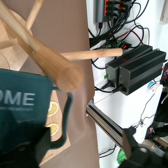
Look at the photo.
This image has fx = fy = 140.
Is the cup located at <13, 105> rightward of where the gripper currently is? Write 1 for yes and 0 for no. 0
